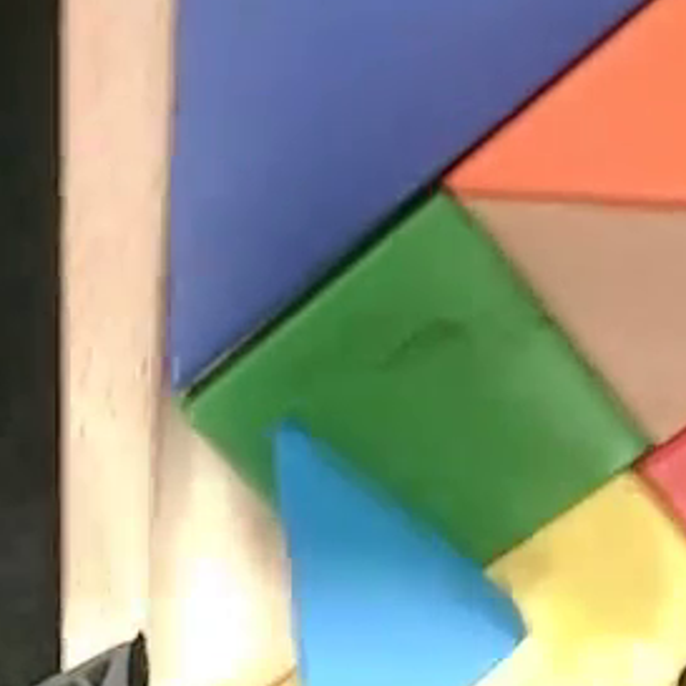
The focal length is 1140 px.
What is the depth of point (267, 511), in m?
0.13
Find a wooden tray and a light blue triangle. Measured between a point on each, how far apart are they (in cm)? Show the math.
Wooden tray: pixel (101, 290), depth ≈ 11.5 cm
Light blue triangle: pixel (378, 606), depth ≈ 11.8 cm
Offset in the image plane ≈ 4.3 cm
Depth offset = 11.8 - 11.5 = 0.3 cm
Distance = √(offset in the image plane² + depth offset²) = √(4.3² + 0.3²) = 4.3 cm
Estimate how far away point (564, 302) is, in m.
0.11
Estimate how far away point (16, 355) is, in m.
0.12
